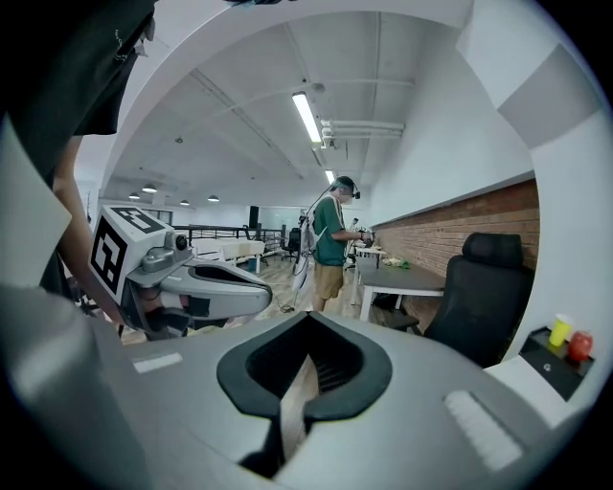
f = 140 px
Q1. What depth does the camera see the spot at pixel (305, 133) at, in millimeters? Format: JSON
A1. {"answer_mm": 2950}

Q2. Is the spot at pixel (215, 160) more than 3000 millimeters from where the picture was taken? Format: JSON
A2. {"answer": true}

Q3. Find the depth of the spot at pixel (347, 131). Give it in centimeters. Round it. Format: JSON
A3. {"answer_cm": 203}

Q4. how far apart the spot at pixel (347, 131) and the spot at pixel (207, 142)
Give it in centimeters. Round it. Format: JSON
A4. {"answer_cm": 349}

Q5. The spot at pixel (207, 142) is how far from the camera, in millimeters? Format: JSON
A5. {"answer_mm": 2881}

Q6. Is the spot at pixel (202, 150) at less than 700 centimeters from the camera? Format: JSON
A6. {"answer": true}

